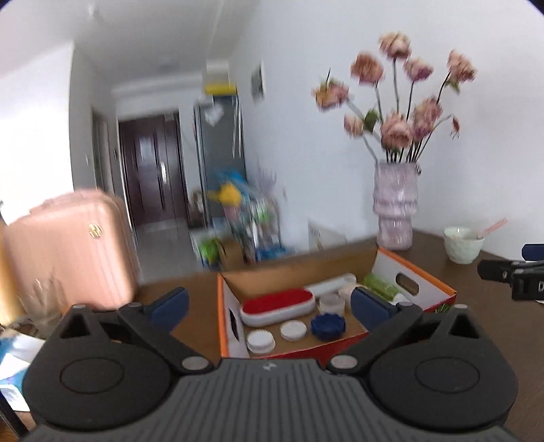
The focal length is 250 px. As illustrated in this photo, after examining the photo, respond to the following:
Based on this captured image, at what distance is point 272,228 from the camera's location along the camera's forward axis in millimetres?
2270

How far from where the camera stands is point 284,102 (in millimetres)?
1732

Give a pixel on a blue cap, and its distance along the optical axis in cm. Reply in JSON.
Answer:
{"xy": [328, 326], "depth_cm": 35.3}

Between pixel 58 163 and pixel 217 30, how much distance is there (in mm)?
2296

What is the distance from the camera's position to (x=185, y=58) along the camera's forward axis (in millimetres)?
3033

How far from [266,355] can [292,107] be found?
5.441 feet

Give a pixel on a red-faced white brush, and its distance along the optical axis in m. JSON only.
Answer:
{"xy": [277, 306], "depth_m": 0.412}

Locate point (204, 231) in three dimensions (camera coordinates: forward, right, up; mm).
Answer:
(2942, -793, -52)

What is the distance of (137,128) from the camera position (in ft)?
13.186

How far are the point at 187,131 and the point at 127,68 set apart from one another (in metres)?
1.736

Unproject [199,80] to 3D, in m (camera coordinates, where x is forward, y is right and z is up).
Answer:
(3.908, -1.294, 2.634)

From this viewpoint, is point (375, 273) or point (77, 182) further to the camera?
point (77, 182)

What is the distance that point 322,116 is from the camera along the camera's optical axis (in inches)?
51.67

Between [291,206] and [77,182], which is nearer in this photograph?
[291,206]

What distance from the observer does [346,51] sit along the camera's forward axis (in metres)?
0.956

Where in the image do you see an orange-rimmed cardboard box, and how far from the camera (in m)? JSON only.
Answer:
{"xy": [221, 316], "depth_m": 0.319}

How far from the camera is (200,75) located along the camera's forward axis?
12.605 ft

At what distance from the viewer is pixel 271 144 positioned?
214.3cm

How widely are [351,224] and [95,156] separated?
354.7cm

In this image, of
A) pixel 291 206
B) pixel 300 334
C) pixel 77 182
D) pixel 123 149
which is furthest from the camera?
pixel 123 149

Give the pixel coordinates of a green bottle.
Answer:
(380, 287)

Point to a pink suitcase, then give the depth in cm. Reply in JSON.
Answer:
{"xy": [68, 251], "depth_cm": 38.0}
